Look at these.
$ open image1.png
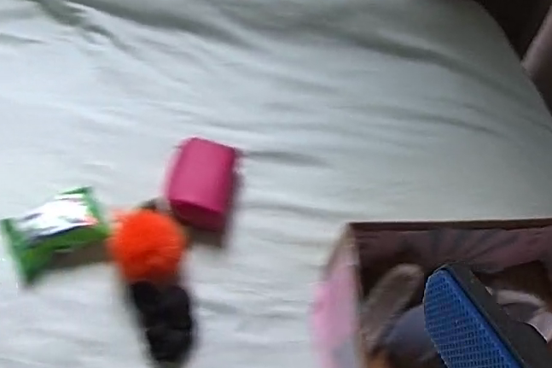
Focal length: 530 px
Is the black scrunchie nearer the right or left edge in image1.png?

Left.

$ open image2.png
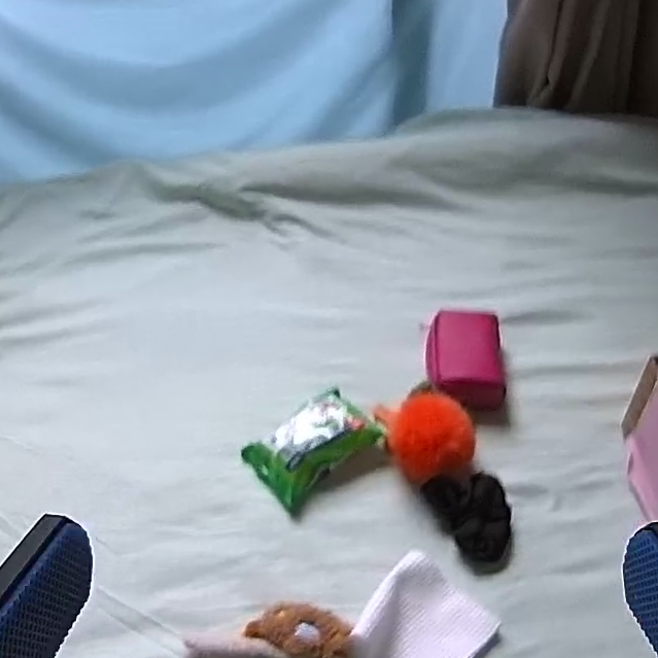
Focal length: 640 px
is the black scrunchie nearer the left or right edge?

Right.

